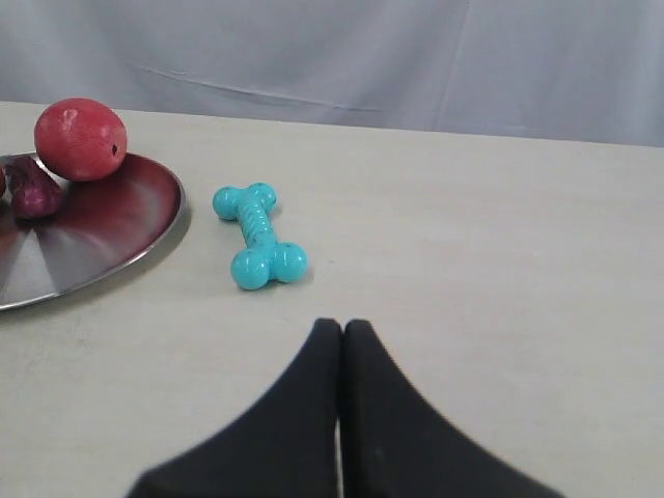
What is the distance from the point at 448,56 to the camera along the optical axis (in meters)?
1.035

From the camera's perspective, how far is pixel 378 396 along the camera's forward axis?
8.2cm

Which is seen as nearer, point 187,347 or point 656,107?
point 187,347

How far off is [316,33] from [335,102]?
0.478ft

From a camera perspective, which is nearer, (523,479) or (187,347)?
(523,479)

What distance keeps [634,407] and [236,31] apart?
3.114ft

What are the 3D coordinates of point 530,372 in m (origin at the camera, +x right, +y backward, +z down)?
(0.134, -0.346, 0.097)

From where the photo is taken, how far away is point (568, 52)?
98.5cm

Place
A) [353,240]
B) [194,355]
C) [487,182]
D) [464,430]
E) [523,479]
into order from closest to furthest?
[523,479] → [464,430] → [194,355] → [353,240] → [487,182]

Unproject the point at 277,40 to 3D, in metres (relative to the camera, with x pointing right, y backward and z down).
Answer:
(-0.108, -1.042, -0.381)

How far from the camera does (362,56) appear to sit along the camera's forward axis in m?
1.054

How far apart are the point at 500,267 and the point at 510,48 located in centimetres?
71.0

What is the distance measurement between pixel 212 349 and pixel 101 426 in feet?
0.265

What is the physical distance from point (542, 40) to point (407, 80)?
263 millimetres

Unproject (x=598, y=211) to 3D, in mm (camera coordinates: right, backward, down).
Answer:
(272, -525, -18)

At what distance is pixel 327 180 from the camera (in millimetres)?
565

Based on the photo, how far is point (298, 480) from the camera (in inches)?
2.20

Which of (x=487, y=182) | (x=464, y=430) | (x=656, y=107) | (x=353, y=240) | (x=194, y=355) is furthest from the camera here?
(x=656, y=107)

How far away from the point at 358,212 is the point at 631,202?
289 mm

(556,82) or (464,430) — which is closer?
(464,430)

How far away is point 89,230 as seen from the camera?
1.510ft

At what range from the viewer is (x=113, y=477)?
27.7cm

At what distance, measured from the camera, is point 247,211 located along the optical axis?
1.486 ft
